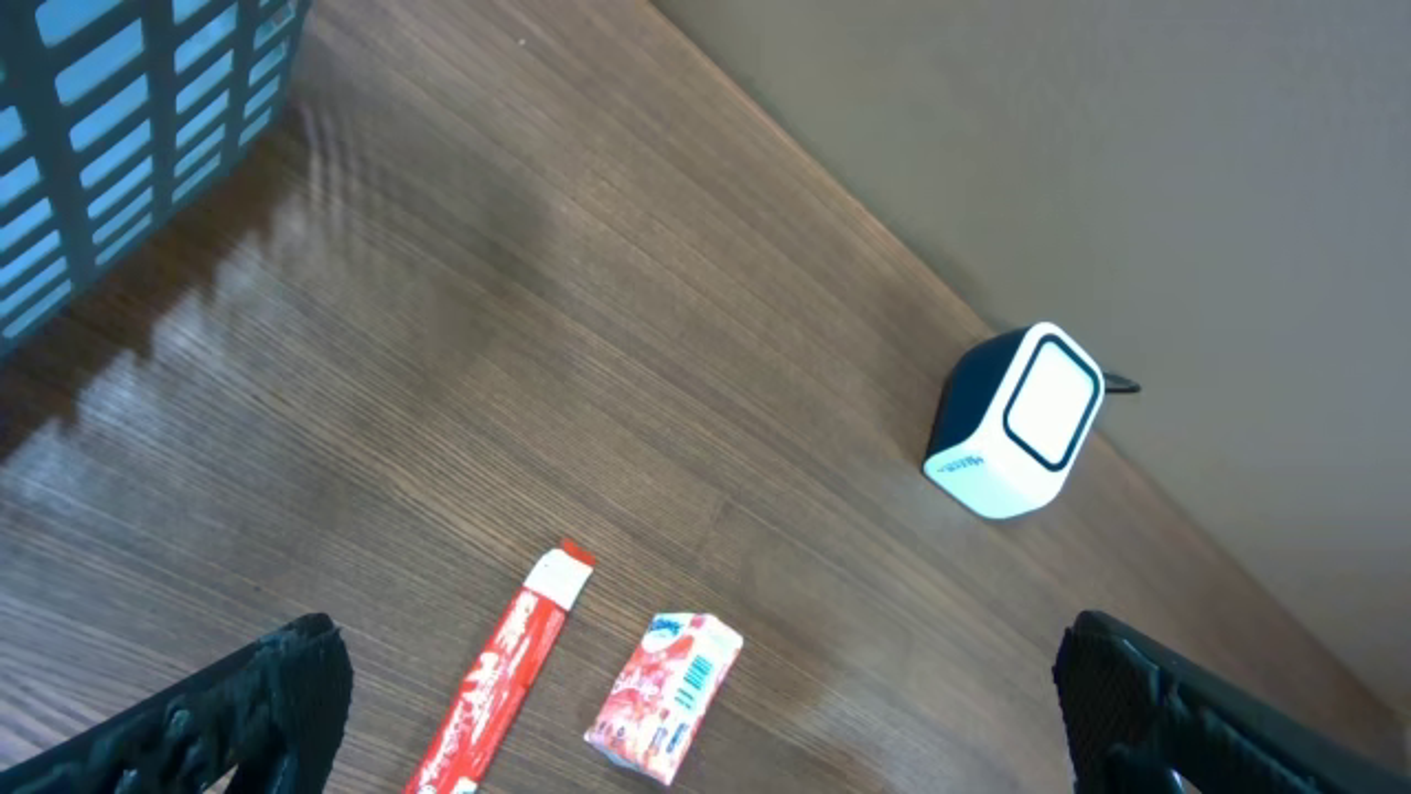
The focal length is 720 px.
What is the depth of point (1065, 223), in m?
0.518
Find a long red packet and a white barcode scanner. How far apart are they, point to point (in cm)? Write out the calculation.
Long red packet: at (508, 664), depth ≈ 33.2 cm
White barcode scanner: at (1021, 398), depth ≈ 49.1 cm
Difference across the image ≈ 33.3 cm
Depth difference = 49.1 - 33.2 = 15.9 cm
Distance = sqrt(difference across the image^2 + depth difference^2) = sqrt(33.3^2 + 15.9^2) = 36.9 cm
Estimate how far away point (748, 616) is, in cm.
41.7
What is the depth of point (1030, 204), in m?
0.516
